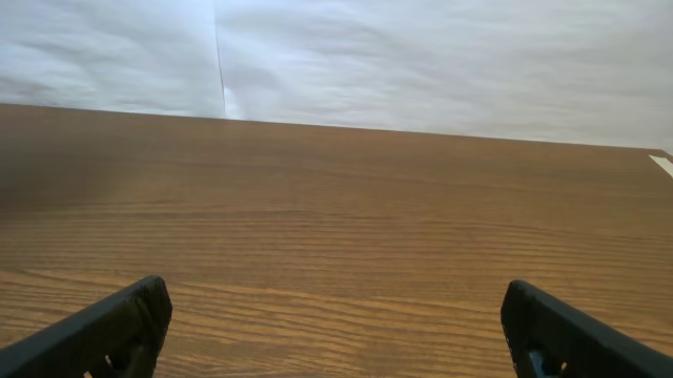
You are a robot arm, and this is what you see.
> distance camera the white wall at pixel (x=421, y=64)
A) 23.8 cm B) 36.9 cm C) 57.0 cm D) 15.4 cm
C
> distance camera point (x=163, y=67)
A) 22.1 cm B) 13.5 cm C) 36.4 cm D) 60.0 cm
D
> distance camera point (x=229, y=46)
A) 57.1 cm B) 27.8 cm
A
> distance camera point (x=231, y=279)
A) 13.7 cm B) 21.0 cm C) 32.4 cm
C
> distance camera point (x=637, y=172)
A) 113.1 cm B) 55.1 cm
B
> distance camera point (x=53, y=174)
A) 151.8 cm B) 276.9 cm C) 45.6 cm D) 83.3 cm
C
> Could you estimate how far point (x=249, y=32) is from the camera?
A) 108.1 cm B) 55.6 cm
B
